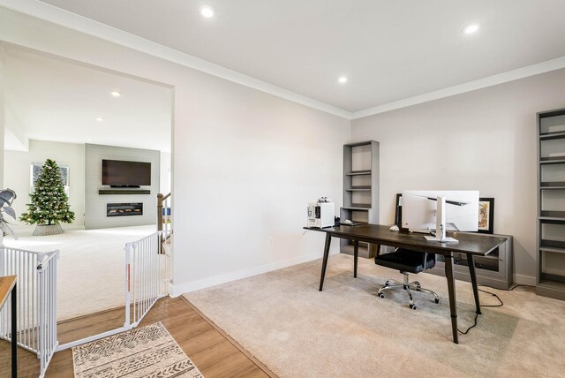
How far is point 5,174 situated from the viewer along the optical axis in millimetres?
6887

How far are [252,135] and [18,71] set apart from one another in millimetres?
3071

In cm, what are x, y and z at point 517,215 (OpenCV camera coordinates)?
(303, 34, 327)

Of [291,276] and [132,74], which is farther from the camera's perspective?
[291,276]

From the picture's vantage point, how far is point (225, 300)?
9.02 feet

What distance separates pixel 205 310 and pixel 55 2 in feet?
9.86

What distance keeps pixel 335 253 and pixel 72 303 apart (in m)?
3.84

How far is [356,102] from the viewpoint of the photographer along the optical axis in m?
4.51

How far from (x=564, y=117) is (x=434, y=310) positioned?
2790mm

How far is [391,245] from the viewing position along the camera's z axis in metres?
2.39

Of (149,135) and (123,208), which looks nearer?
(149,135)

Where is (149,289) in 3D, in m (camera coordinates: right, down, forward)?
(-1.36, 1.03, 2.60)

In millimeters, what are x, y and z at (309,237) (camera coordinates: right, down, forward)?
(461, 824, 4348)

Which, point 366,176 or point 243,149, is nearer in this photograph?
point 243,149

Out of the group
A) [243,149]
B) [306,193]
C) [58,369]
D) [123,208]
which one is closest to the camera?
[58,369]

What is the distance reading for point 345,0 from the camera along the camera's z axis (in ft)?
6.88

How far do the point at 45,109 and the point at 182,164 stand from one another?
3998 millimetres

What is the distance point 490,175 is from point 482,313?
1966 millimetres

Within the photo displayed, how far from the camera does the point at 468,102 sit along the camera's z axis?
12.1 ft

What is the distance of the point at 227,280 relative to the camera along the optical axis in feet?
10.8

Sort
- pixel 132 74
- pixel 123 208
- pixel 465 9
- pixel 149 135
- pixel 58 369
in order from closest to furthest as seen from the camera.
pixel 58 369
pixel 465 9
pixel 132 74
pixel 149 135
pixel 123 208

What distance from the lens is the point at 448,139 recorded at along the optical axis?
3.88 meters

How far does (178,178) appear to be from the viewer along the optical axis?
2883 mm
